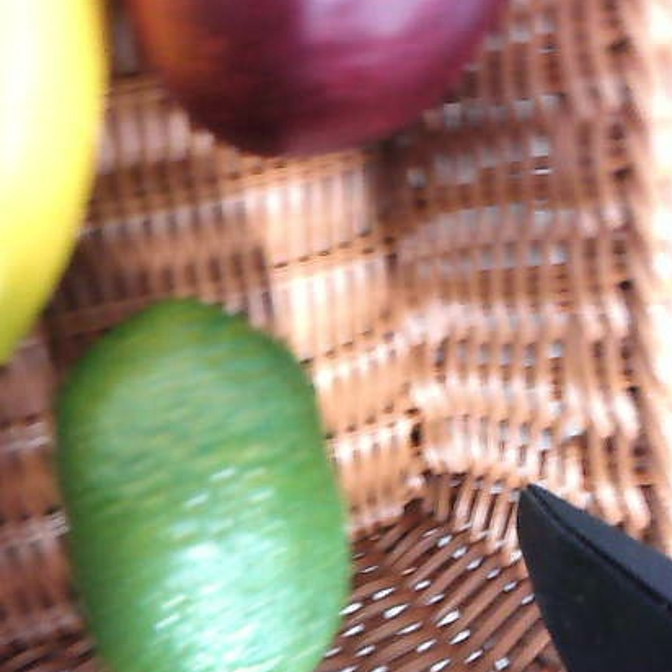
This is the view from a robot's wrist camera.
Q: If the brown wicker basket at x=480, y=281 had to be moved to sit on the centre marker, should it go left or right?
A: Left.
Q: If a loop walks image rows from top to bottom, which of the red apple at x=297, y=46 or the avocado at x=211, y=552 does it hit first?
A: The red apple.
